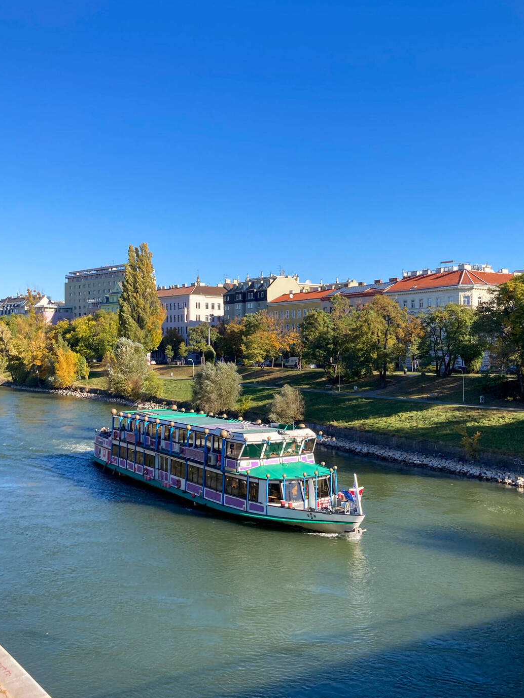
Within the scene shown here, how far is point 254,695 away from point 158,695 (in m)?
2.18

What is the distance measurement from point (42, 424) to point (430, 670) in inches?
1780

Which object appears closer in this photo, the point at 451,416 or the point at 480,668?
the point at 480,668

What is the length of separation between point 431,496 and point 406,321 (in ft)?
102

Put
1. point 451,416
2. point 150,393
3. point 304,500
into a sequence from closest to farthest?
point 304,500 → point 451,416 → point 150,393

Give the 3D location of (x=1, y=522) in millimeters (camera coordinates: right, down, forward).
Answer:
(-10852, 7270, 27059)

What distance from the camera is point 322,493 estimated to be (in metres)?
27.0

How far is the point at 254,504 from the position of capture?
27.1 m

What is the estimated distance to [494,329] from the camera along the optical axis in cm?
4797

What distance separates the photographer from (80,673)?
602 inches

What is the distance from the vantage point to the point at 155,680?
15.1 metres

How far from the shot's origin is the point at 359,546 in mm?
24589

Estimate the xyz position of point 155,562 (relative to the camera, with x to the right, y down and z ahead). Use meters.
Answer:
(-3.79, 7.61, 22.95)

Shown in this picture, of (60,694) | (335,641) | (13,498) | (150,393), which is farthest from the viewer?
(150,393)

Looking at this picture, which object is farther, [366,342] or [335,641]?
[366,342]

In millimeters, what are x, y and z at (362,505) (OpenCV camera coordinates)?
(4775, 7457, 30480)

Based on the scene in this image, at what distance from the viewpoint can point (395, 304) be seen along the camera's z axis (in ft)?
202

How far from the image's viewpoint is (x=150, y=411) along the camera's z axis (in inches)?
1547

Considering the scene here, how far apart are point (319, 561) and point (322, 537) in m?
2.72

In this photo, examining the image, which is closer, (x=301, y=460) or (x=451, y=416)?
(x=301, y=460)

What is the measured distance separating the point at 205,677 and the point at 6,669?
483 cm

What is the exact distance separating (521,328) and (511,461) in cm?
1089

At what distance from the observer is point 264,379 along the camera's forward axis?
74.9 metres
